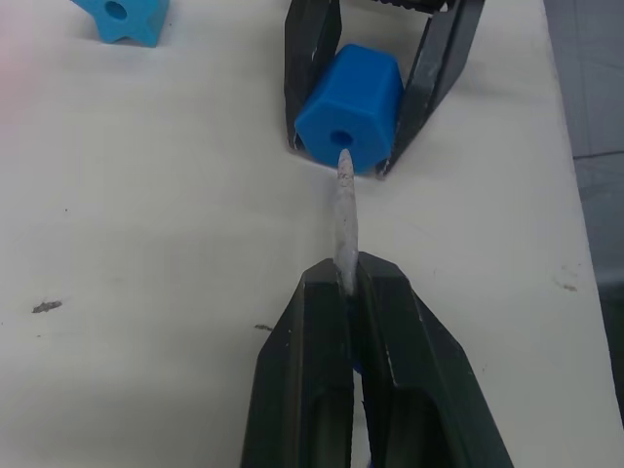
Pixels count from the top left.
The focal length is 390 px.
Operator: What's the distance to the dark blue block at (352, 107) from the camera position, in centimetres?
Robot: 11.1 cm
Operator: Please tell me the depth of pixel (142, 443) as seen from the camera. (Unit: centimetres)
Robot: 9.3 cm
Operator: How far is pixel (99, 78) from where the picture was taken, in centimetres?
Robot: 14.7 cm
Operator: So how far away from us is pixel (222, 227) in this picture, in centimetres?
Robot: 12.1 cm
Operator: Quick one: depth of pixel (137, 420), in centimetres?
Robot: 9.6 cm
